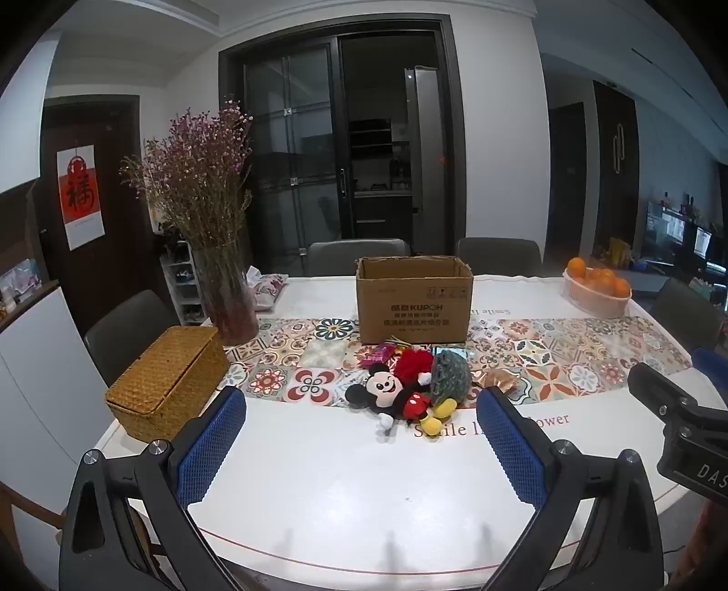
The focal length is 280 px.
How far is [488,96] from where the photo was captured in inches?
45.86

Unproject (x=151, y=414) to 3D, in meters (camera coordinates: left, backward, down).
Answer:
(0.315, -0.312, 0.159)

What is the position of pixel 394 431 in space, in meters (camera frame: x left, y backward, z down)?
(-0.051, -0.394, 0.185)

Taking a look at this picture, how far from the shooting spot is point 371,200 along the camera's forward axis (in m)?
3.372

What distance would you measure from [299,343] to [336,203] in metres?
1.361

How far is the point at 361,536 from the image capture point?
0.818 ft

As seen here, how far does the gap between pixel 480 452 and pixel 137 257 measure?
2117mm

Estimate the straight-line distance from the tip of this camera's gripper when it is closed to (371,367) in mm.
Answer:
353

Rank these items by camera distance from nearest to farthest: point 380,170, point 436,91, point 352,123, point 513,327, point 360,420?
point 360,420
point 513,327
point 436,91
point 352,123
point 380,170

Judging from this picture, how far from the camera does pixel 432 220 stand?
72.06 inches

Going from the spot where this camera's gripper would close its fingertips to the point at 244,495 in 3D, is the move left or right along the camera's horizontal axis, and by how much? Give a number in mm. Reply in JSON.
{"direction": "left", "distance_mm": 159}

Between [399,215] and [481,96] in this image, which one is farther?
[399,215]

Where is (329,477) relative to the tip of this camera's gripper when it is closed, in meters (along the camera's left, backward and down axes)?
(0.042, -0.199, 0.193)

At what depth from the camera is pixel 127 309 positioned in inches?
27.17

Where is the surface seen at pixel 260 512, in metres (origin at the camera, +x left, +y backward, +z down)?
(0.130, -0.275, 0.263)

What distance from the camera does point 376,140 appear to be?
126.20 inches

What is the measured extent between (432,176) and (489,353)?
152.9 cm

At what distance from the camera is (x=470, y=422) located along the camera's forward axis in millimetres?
391

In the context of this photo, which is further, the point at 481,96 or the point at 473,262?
the point at 481,96

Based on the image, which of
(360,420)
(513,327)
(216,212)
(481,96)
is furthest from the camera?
(481,96)

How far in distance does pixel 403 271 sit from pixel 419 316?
0.150 m

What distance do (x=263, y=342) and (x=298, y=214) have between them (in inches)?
54.89

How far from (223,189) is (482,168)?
1484 mm

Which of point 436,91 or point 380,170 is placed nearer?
point 436,91

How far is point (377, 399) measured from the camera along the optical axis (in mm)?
412

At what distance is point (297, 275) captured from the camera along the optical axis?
204.0 cm

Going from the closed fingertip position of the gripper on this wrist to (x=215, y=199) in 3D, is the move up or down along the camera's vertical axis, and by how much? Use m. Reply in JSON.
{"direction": "up", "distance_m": 0.256}
